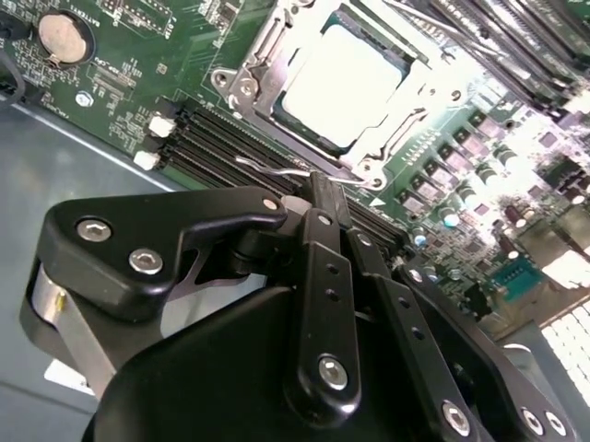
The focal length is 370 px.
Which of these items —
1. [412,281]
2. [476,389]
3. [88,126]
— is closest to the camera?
[476,389]

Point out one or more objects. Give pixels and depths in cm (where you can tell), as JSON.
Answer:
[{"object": "round silver coin battery", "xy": [64, 35], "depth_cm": 15.7}, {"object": "green motherboard", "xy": [112, 83], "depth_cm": 17.4}, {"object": "square metal-framed socket", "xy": [250, 87], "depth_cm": 16.7}, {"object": "thin silver wire lever", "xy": [267, 169]}]

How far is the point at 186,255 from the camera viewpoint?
9.4 cm

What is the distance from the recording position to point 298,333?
69 mm

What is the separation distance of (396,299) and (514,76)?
0.424 feet

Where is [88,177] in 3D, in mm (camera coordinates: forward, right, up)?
(172, -97, 20)

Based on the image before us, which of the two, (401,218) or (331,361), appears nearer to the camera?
(331,361)

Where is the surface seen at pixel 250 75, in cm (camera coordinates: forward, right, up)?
(16.3, -1.9, 6.4)

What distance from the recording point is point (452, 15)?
0.490 ft

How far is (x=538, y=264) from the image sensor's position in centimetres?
18.9

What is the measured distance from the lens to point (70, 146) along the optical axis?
0.18 m

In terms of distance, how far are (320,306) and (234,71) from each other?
129 mm

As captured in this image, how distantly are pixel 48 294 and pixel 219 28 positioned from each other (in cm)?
13.2

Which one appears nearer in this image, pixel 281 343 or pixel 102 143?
pixel 281 343

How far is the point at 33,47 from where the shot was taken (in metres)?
0.17

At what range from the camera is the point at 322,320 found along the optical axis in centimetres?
7.3

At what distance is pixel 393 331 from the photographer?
0.268 feet
